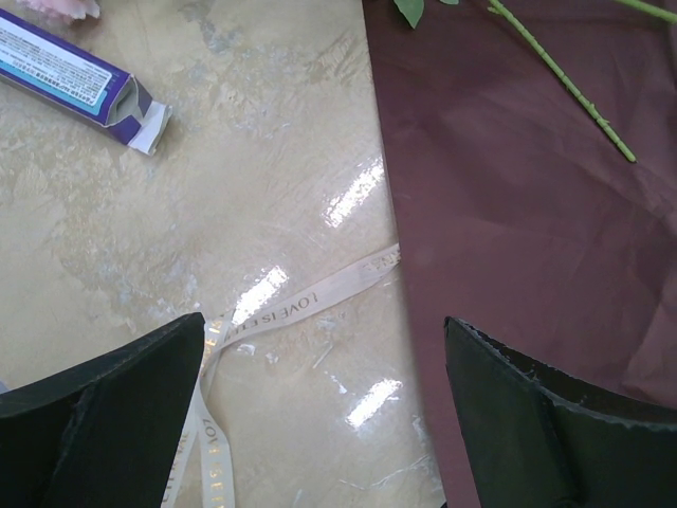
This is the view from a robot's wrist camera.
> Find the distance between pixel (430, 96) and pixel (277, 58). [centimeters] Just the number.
14.0
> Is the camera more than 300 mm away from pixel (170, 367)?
nope
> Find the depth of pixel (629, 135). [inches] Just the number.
14.3
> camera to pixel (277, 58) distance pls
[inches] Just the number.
14.4
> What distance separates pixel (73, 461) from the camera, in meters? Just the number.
0.075
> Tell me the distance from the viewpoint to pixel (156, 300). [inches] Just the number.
13.9
